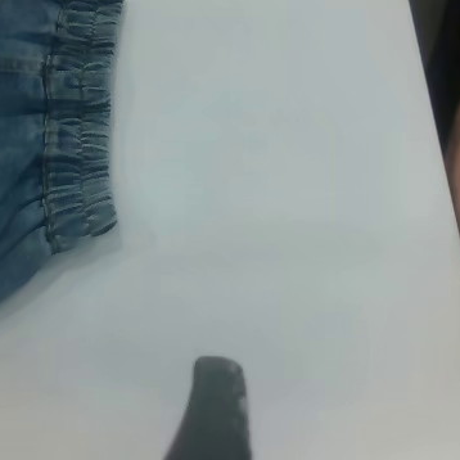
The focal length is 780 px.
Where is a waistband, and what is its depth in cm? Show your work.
Location: (79, 206)
Endpoints: (45, 112), (109, 115)
Span in pixels = √((109 - 45)² + (115 - 112)²) = 64 px
True span ≈ 4.3 cm
Distance from the camera = focal length × true span / span in pixels = 780 × 4.3 / 64 = 52.4 cm
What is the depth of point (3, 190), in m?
0.493
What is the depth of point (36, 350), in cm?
43.9
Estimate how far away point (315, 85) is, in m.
0.549
